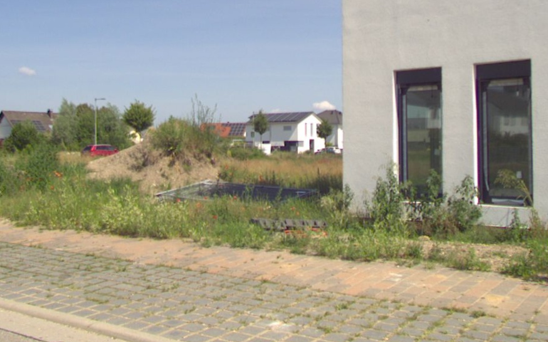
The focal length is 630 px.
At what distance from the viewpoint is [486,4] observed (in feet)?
33.6

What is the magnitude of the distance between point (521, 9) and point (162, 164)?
10.0 meters

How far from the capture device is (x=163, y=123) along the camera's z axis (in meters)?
17.7

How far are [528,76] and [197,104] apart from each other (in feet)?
32.0

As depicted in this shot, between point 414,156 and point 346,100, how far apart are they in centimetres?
157

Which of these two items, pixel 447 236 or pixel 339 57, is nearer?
pixel 447 236

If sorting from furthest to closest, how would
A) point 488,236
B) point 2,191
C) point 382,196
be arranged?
point 2,191
point 382,196
point 488,236

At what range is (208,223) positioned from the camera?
31.1ft

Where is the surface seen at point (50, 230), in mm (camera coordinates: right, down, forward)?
(-3488, 905, 9617)

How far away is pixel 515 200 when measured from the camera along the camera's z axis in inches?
409

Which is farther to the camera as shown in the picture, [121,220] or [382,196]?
[382,196]

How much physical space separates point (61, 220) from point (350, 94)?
5593 millimetres

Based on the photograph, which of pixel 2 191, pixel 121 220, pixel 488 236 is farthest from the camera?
pixel 2 191

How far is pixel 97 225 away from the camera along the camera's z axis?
31.3 ft

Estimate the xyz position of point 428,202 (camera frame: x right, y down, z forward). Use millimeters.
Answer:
(2493, 470, 10412)

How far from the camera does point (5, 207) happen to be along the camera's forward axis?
12394mm

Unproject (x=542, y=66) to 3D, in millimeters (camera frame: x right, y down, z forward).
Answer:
(4091, -1572, 9828)

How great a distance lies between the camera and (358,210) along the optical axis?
11629 mm

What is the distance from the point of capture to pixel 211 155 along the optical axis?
17.5 metres

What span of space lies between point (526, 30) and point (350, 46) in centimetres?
305

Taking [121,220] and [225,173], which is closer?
[121,220]

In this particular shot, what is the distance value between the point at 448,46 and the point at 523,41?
1.16 metres

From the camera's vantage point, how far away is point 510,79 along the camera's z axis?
1031 cm
